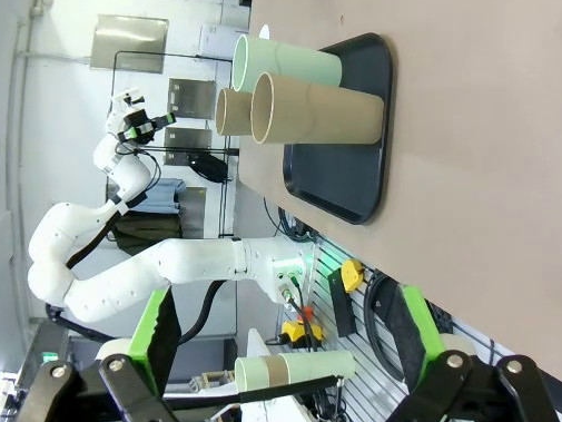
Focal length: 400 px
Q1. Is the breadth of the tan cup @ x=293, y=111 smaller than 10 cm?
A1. Yes.

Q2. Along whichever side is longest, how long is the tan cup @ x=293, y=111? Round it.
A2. Approximately 17 cm.

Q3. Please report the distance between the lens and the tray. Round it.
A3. Approximately 61 cm.

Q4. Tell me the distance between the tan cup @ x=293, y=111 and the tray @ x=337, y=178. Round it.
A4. Approximately 20 cm.

